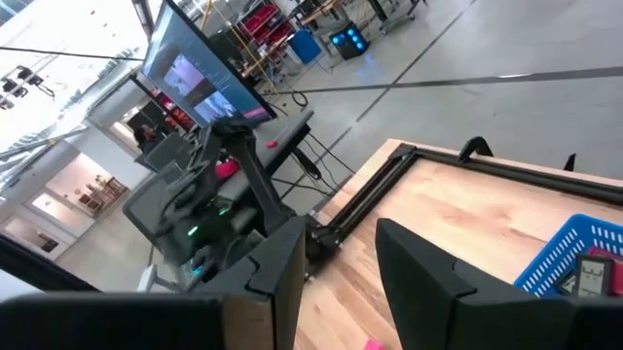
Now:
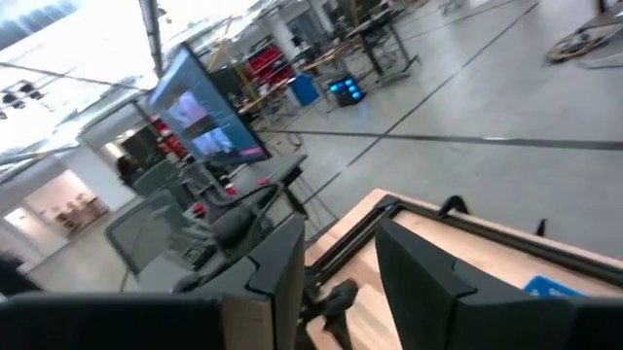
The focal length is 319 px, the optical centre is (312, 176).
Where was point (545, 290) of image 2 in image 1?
[585, 228]
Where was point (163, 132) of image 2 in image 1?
[167, 106]
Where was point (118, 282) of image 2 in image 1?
[146, 255]
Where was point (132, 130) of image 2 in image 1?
[137, 107]
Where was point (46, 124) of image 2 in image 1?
[51, 110]
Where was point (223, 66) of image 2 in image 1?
[218, 30]
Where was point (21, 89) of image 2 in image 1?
[20, 76]
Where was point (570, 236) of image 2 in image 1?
[597, 171]
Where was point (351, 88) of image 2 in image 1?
[355, 39]
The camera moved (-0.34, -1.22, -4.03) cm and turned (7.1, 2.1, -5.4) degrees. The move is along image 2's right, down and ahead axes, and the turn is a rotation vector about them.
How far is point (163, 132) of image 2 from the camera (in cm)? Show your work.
In image 1: (167, 106)
Lens distortion: small
With the camera's turn undone = (167, 106) rotated by (-7.1, -2.1, 5.4) degrees = (161, 132)
Parallax in x = 161 − 163 = -2 px, too small to triangulate
Estimated depth ≈ 478.3 cm
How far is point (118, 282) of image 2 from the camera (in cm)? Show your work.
In image 1: (146, 255)
Lens distortion: small
With the camera's turn undone = (146, 255) rotated by (-7.1, -2.1, 5.4) degrees = (115, 283)
Parallax in x = 115 − 118 = -3 px, too small to triangulate
Estimated depth ≈ 366.0 cm
